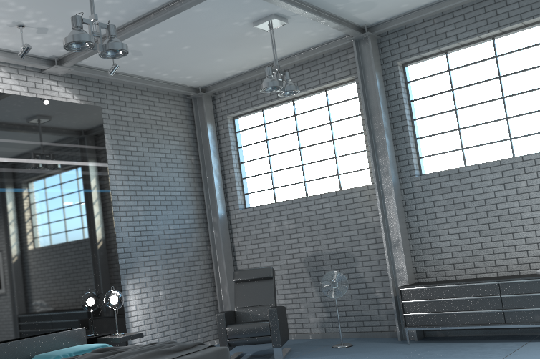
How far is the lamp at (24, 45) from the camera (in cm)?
682.9
